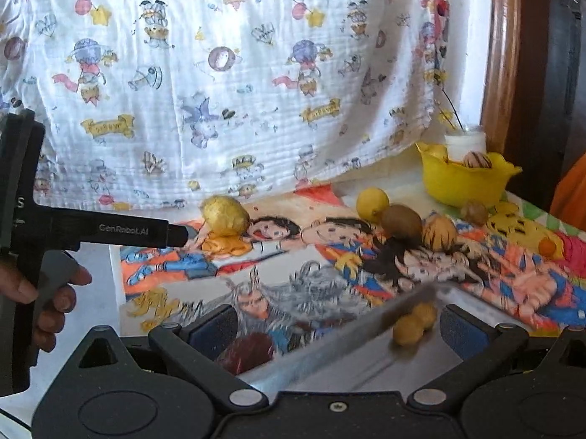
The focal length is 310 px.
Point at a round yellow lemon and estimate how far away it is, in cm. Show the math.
Position in the image: (373, 201)
Opposite edges: (362, 219), (380, 189)
Span in pixels = sqrt((380 - 362)^2 + (219 - 189)^2) = 35 px
Actual span: about 5.5 cm
Depth = focal length * actual span / span in pixels = 310 * 5.5 / 35 = 48.7 cm
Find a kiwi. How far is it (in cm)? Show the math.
Position in the image: (401, 223)
Opposite edges: (380, 220), (422, 223)
Span in pixels = sqrt((422 - 380)^2 + (223 - 220)^2) = 42 px
Actual span: about 6.2 cm
Depth = focal length * actual span / span in pixels = 310 * 6.2 / 42 = 45.8 cm
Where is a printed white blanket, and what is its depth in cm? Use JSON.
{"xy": [179, 74], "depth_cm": 31.7}
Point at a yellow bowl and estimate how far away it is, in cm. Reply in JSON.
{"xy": [452, 183], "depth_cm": 53.6}
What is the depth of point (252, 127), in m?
0.404
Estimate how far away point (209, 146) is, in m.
0.381
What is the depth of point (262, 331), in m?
0.271
